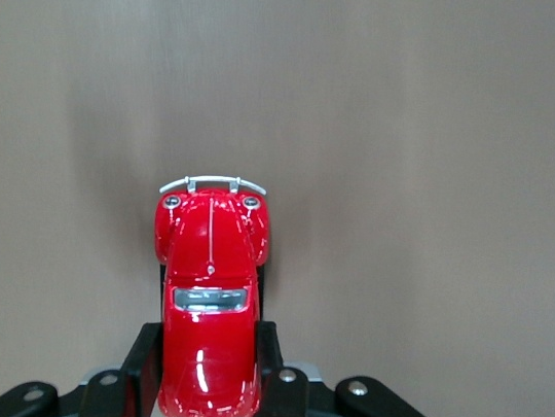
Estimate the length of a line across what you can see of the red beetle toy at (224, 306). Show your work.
Actual size ≈ 3.5 cm
Opposite edges: (162, 306), (260, 306)
Size in the image = 260 - 162 = 98 px
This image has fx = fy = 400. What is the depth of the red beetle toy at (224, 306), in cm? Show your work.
Depth = focal length * actual size / size in the image = 400 * 3.5 / 98 = 14.3 cm
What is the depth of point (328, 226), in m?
0.178
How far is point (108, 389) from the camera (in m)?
0.112
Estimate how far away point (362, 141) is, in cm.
17.4
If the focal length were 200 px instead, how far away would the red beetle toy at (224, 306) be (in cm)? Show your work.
Depth = focal length * actual size / size in the image = 200 * 3.5 / 98 = 7.1 cm
